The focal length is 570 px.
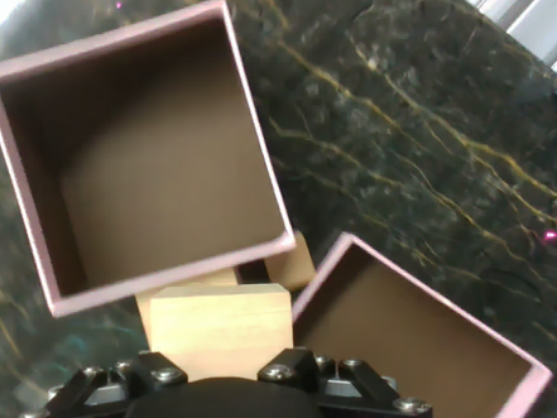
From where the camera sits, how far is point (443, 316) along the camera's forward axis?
1.297 feet

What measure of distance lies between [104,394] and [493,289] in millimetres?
323

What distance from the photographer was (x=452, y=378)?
1.304 ft

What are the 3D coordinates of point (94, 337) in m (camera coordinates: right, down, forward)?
(-0.128, 0.089, 0.389)

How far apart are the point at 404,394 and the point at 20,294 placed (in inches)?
10.71

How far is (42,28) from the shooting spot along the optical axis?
37.7 centimetres

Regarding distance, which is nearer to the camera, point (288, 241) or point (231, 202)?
point (288, 241)

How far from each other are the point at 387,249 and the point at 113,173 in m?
0.194

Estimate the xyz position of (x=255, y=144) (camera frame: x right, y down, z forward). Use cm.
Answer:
(-1.5, -4.4, 38.6)

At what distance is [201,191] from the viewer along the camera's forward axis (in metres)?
0.385

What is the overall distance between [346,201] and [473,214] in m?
0.085

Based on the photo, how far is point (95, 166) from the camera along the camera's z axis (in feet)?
1.251

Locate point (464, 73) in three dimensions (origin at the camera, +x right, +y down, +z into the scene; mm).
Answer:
(123, -90, 392)

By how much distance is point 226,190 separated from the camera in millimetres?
386

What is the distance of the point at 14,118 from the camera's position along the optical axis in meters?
0.340

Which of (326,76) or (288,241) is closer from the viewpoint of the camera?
(288,241)

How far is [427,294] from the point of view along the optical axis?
0.388 metres

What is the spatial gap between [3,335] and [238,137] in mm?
213

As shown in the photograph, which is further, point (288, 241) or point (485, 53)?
point (485, 53)

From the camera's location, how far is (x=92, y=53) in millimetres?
350

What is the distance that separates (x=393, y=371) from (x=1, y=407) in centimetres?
27.1
